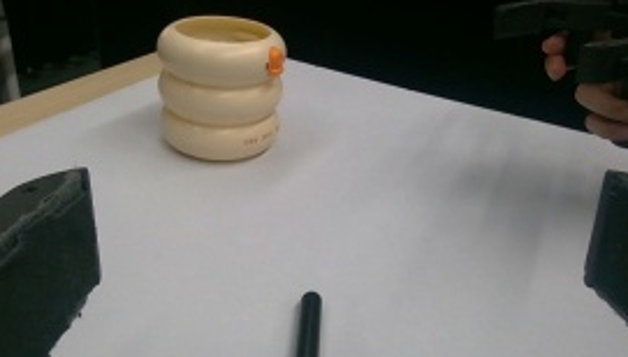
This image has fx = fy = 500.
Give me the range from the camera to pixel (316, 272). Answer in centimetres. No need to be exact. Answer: 32 centimetres
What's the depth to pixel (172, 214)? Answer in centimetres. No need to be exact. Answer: 35 centimetres
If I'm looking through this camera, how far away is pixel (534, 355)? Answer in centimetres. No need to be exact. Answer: 28 centimetres
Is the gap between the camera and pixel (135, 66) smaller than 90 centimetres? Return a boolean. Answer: true
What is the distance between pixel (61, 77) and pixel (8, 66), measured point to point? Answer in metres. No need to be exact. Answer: 0.49 metres
